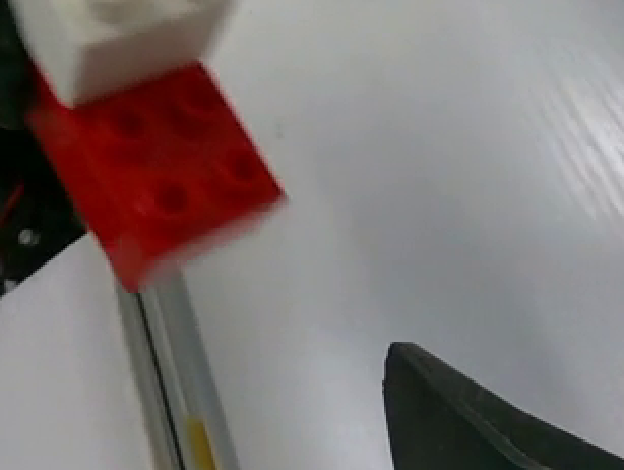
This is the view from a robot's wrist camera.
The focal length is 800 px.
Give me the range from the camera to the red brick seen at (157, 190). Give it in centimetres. It's 13.9 centimetres away.
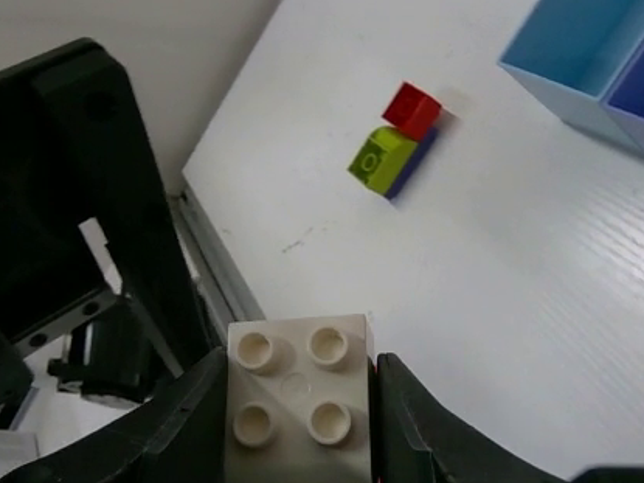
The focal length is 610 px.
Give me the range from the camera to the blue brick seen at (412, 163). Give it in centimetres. It's 47.4 centimetres away.
